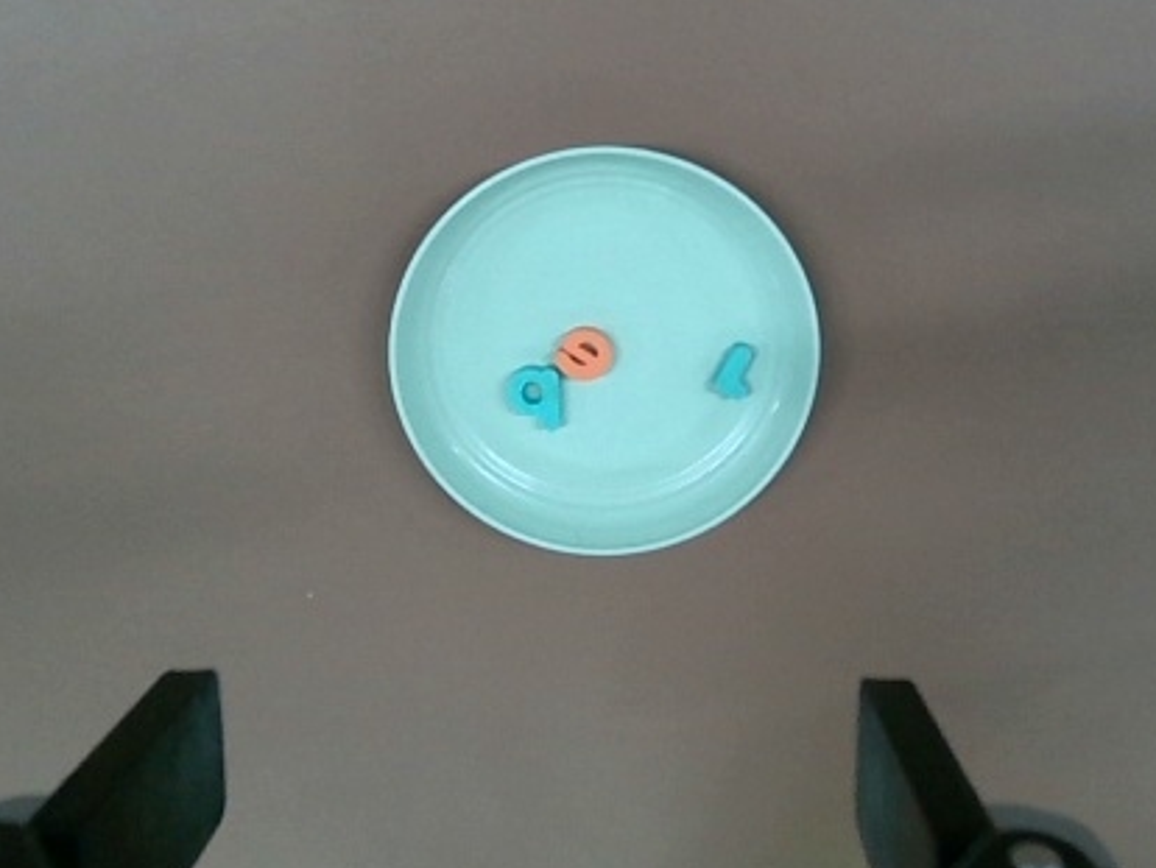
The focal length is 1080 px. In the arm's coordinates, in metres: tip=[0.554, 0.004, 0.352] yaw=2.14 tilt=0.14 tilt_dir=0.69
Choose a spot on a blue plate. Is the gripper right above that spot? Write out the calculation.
Blue plate: pixel (624, 241)
Spot straight below the gripper: (577, 247)
Error right in the image: about 0.021 m
Error up in the image: about 0.002 m
Image right, in the arm's axes = (cos(yaw), sin(yaw)) = (cos(2.14), sin(2.14)) = (-0.539, 0.842)
Image up, in the arm's axes = (-sin(yaw), cos(yaw)) = (-0.842, -0.539)
Move = error right * image right + error up * image up = 0.021 * (-0.539, 0.842) + 0.002 * (-0.842, -0.539) = (-0.013, 0.017) m
New position = tip + move = (0.554, 0.004) + (-0.013, 0.017) = (0.541, 0.021) m
Distance to move = sqrt((-0.013)^2 + 0.017^2) = 0.021 m
Lined up (within 0.02 m)? 0.021 >= 0.02, so no
